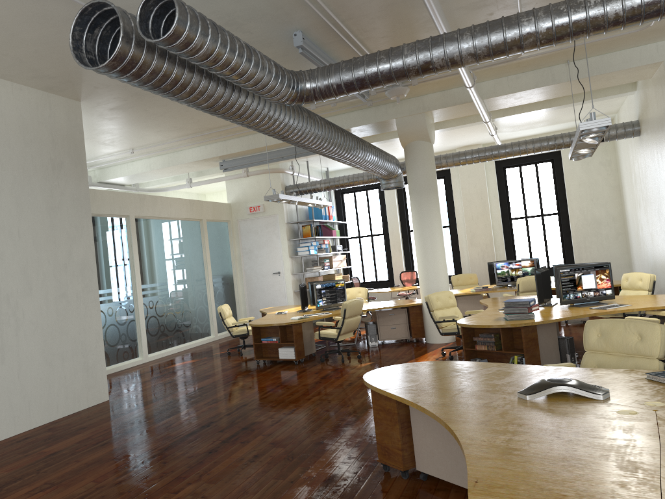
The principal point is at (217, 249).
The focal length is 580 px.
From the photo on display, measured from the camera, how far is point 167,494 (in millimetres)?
4592

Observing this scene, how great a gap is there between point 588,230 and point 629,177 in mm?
2292

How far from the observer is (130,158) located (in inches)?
505

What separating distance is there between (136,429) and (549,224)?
20.9m

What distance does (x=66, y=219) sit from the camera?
809cm

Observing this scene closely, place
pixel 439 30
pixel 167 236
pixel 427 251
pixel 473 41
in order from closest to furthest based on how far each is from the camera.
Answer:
pixel 473 41, pixel 439 30, pixel 427 251, pixel 167 236

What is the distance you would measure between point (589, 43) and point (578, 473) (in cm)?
810

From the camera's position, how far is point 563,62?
9.12 metres

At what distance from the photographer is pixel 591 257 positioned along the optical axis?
14.8m

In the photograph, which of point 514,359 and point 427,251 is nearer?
point 514,359

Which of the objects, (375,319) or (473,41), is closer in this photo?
(473,41)

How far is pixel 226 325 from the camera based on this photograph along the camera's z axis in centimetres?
1141

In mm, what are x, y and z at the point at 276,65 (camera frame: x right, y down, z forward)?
(570, -1764, 5517)

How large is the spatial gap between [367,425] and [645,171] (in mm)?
8949

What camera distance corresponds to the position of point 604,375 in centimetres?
398

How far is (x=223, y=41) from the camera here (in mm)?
4525

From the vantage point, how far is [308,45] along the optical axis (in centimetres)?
689

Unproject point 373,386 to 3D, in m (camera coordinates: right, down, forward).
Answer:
(1.18, 1.04, 4.38)

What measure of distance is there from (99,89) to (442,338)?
728 centimetres

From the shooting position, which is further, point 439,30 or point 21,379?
point 21,379

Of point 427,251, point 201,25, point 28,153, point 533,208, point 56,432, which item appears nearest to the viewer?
point 201,25

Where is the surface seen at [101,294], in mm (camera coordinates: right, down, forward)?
(-2204, 859, 10959)

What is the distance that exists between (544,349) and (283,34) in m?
5.06
